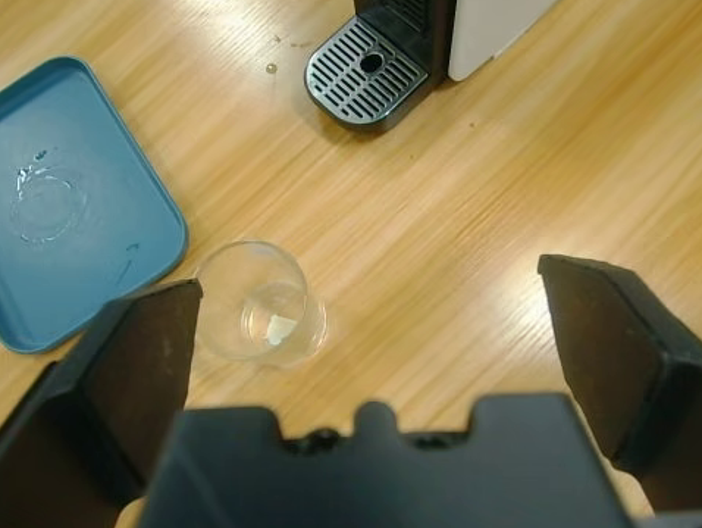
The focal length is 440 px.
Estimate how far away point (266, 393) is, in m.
0.324
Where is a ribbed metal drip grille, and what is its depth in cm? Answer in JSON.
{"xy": [359, 96], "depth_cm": 34.0}
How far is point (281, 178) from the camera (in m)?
0.358
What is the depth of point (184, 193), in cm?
36.2
